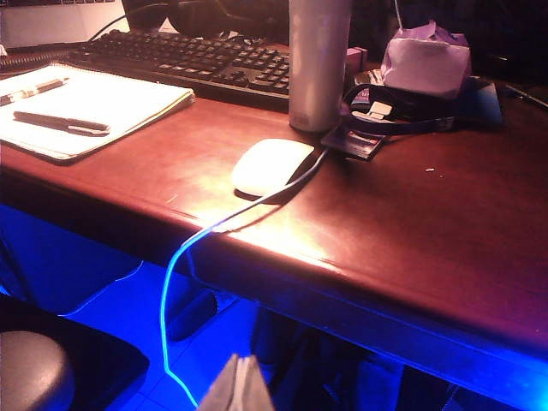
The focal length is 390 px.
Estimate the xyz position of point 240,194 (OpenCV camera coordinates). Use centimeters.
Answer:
(-3.9, -1.1, 36.4)

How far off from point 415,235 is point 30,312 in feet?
1.811

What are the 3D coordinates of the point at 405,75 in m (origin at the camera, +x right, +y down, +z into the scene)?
(0.163, -0.172, 0.514)

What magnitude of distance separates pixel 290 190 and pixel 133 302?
102.1 centimetres

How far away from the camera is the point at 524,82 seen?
632 mm

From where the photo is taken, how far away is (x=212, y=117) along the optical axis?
1.683 ft

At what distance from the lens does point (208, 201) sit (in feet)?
1.166

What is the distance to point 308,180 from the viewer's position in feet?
1.267

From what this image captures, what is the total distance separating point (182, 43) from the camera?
0.678 m

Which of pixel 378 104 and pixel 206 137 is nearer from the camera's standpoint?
pixel 206 137

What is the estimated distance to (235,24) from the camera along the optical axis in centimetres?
79.0

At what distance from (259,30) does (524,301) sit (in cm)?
73.1

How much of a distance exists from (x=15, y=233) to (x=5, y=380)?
85.2 centimetres

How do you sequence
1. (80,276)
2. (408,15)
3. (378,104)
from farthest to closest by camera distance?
1. (80,276)
2. (408,15)
3. (378,104)

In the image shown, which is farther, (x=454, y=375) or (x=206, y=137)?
(x=206, y=137)

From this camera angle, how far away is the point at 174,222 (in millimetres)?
335

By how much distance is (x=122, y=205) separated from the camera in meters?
0.355

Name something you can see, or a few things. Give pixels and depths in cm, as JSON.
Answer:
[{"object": "notepad", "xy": [81, 104], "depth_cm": 52.3}, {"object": "white mouse", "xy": [272, 167], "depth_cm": 37.9}, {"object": "keyboard", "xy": [184, 58], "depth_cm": 63.6}]
